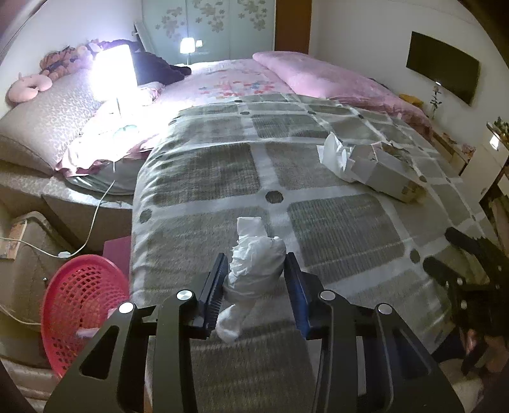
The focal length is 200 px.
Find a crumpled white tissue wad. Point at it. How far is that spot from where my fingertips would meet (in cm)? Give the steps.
Where the fingertips would meet: at (254, 262), depth ≈ 13.1 cm
Crumpled white tissue wad: at (254, 256), depth ≈ 9.8 cm
Forward = object depth − fingertip depth = 9.8 − 13.1 = -3.3 cm
Right of the fingertips ≈ 0.0 cm
Down from the fingertips ≈ -1.2 cm
Straight-line distance = √(forward² + right² + down²) = √((-3.3)² + 0.0² + (-1.2)²) = 3.5 cm
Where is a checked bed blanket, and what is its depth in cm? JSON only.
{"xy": [206, 172], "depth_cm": 20.4}
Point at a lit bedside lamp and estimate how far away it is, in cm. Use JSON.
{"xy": [114, 72], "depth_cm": 39.2}
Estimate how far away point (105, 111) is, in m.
0.708
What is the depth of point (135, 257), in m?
0.144
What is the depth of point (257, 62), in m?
1.534
